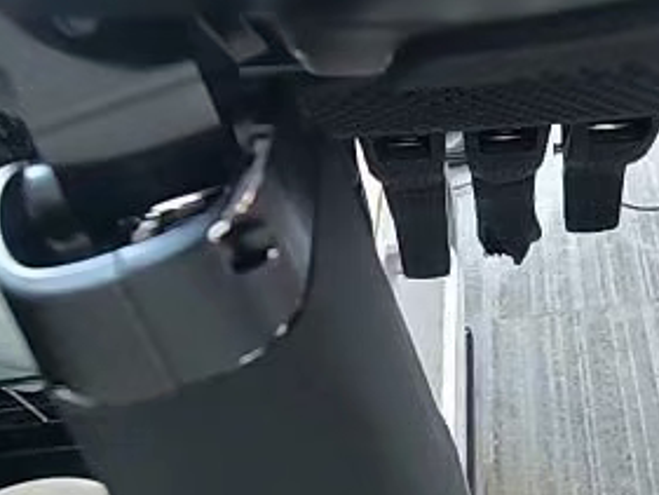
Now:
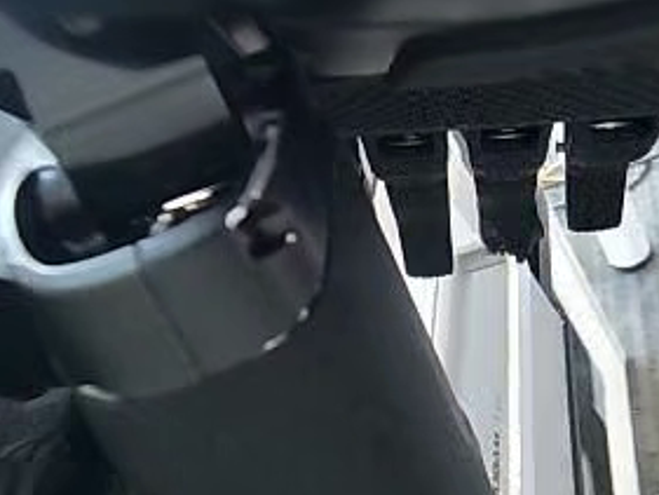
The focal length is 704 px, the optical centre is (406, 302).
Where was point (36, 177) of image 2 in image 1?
on the gripper
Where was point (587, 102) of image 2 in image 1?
on the gripper
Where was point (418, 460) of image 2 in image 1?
on the gripper
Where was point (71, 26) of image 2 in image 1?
on the gripper
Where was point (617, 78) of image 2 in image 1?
on the gripper
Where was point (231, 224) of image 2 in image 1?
moved
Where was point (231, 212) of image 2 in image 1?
moved
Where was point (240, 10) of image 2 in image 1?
on the gripper
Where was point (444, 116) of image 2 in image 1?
on the gripper
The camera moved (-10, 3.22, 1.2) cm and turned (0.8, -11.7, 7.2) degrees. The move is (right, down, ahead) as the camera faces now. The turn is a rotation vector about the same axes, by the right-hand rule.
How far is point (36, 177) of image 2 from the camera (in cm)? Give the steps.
In image 1: it moves with the camera, so can't triangulate
Depth ≈ 6.3 cm
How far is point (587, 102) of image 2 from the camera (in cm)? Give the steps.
In image 1: it moves with the camera, so can't triangulate
Depth ≈ 7.1 cm
